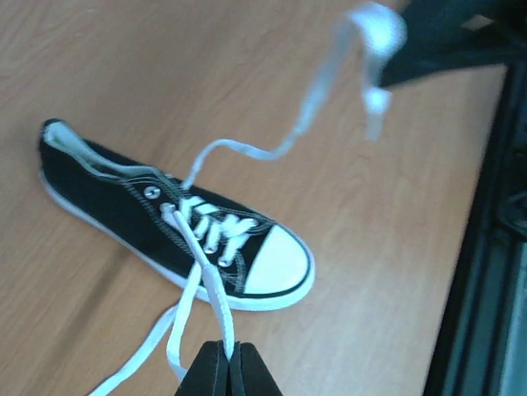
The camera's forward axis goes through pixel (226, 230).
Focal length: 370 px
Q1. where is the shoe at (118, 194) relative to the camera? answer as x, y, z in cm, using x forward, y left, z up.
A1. [29.1, 8.4, 2.8]

